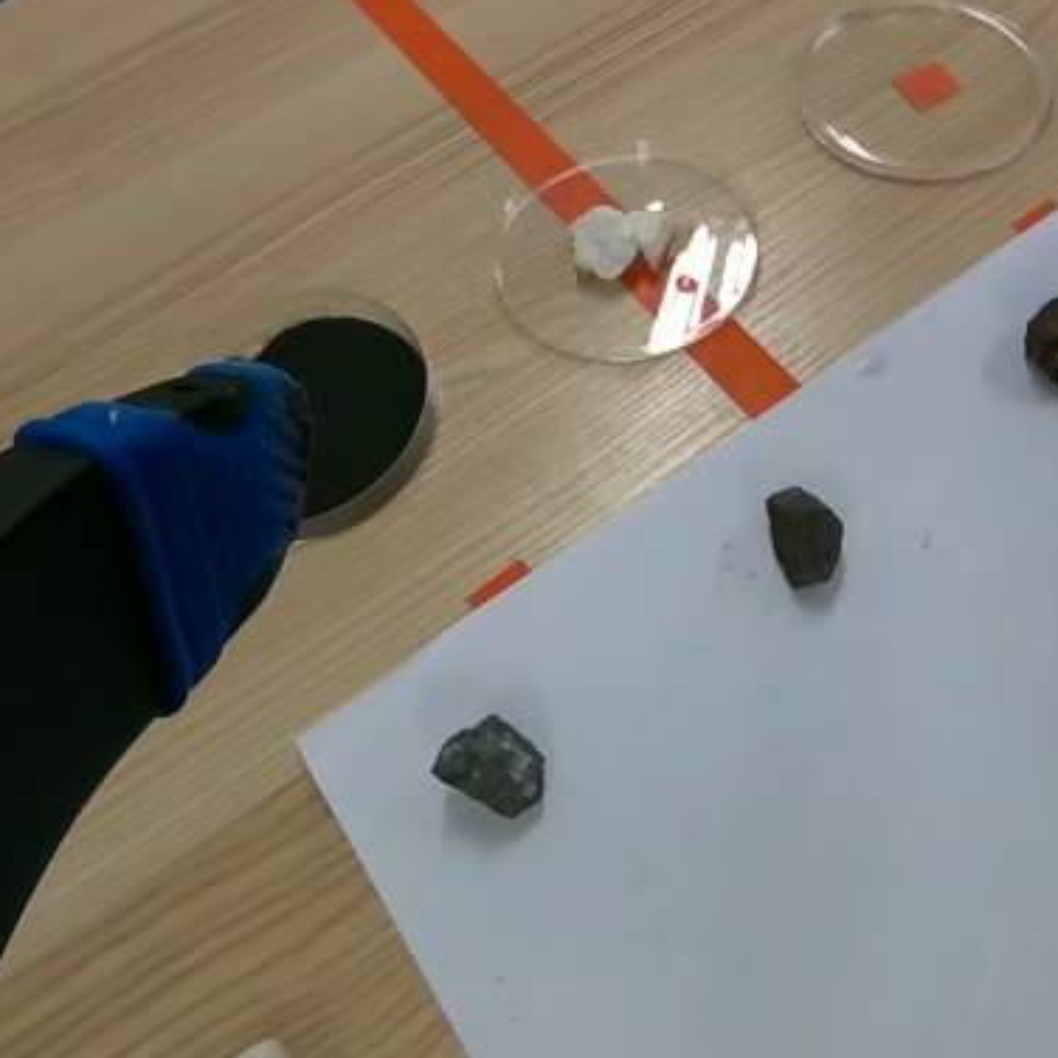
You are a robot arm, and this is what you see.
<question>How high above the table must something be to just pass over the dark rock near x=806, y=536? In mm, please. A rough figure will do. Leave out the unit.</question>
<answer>19</answer>
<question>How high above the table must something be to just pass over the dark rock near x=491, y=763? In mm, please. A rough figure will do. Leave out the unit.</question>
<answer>23</answer>
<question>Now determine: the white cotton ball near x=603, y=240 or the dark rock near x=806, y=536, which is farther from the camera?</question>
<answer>white cotton ball</answer>
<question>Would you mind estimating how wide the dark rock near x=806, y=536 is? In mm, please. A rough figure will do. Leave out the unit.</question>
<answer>20</answer>
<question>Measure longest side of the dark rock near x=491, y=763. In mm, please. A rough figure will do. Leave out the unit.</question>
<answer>28</answer>
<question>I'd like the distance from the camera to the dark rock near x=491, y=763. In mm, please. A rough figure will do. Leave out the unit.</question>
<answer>275</answer>
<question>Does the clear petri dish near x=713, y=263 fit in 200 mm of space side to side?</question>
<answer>Yep</answer>
